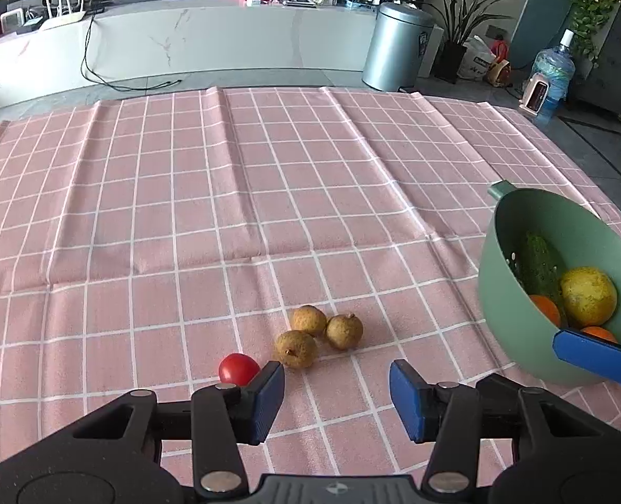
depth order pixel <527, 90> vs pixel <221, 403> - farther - Pixel <527, 90>
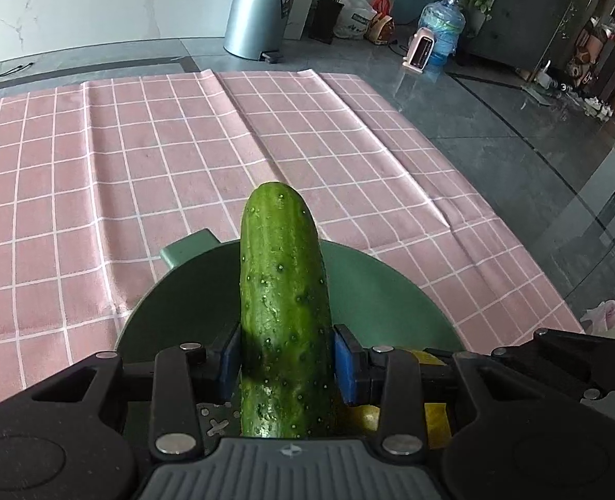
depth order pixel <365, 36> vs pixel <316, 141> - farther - Pixel <365, 36>
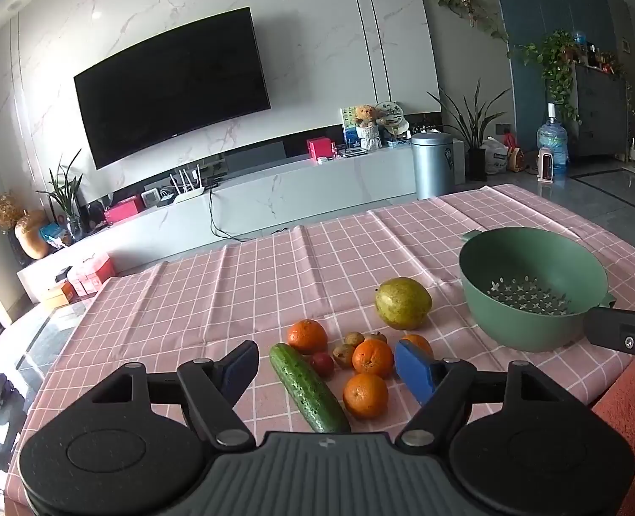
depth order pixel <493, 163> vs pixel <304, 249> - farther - Pixel <493, 163>
